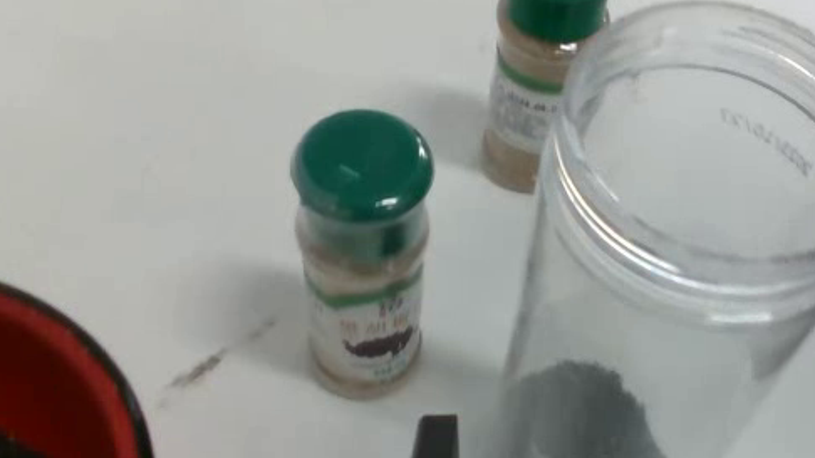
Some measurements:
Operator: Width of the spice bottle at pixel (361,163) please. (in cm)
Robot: 3.3 centimeters
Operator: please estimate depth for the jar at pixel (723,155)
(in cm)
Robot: 20.0 centimeters
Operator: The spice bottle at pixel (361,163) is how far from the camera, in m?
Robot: 0.262 meters
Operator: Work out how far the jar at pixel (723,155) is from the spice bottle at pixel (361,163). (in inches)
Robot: 4.0 inches
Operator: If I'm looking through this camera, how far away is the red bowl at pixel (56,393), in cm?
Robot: 28.8 centimeters
